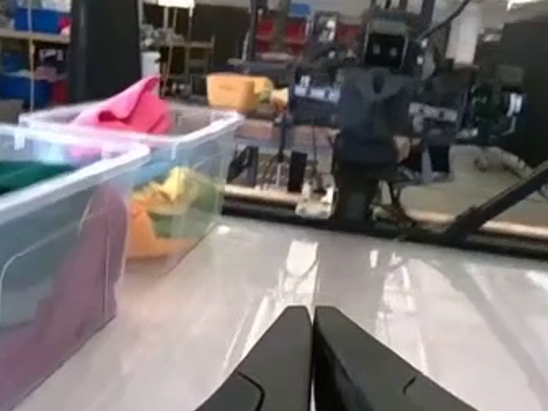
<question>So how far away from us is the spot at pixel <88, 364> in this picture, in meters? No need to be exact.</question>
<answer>I'd say 0.41 m.</answer>
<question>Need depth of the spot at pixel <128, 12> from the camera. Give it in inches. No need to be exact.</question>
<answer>About 149 in.</answer>
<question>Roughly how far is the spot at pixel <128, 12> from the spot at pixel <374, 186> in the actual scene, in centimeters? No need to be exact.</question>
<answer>Roughly 350 cm.</answer>
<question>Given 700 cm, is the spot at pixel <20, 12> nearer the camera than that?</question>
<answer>yes</answer>
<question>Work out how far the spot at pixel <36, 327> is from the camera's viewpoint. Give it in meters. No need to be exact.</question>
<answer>Depth: 0.35 m.</answer>
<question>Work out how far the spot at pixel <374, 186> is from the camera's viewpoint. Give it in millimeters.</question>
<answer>Approximately 756 mm.</answer>
